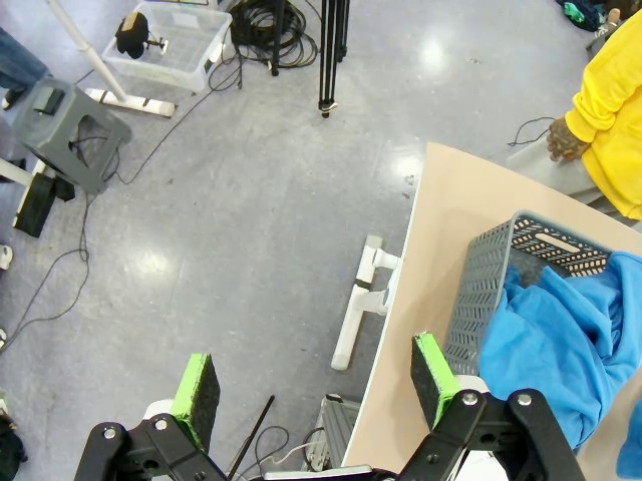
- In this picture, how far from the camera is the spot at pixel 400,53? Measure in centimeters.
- 152.2 centimeters
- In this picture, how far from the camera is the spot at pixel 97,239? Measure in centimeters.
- 132.8 centimeters
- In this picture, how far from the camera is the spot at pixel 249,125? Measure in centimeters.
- 142.8 centimeters
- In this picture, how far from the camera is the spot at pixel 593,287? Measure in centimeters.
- 36.0 centimeters
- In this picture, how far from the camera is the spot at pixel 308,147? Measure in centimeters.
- 142.5 centimeters
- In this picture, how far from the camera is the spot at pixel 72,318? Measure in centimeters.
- 127.2 centimeters
